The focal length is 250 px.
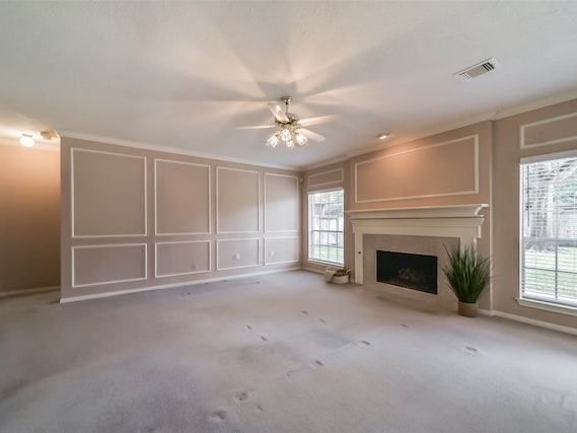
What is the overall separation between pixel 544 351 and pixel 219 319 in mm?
3353

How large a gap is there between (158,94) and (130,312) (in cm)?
282

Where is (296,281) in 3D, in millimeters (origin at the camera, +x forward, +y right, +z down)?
(5217, 146, 1346)

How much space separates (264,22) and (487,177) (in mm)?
3403

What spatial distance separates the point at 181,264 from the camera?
4.78m

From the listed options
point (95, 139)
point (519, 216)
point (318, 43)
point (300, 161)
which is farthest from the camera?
point (300, 161)

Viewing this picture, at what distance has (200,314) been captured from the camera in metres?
3.30

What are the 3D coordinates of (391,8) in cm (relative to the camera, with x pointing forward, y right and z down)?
(165, 65, -133)

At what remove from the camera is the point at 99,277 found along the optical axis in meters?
3.99

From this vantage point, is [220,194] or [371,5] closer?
[371,5]

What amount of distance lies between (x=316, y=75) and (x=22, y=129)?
14.6 feet

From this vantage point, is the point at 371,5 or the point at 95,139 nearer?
the point at 371,5

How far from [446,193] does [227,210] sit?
3.98 m

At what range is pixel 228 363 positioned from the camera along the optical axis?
2173 mm

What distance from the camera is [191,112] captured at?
10.1 ft

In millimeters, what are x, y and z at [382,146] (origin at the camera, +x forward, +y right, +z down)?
(4650, 1690, -1268)

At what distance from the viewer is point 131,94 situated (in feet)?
8.67

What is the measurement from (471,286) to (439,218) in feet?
3.31

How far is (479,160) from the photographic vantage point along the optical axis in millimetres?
3545

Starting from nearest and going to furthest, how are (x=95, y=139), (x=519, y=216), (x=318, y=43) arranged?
(x=318, y=43)
(x=519, y=216)
(x=95, y=139)

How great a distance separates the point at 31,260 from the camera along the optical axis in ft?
14.1

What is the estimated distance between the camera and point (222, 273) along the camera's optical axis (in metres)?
5.31

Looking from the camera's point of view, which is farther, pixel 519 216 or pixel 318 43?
pixel 519 216
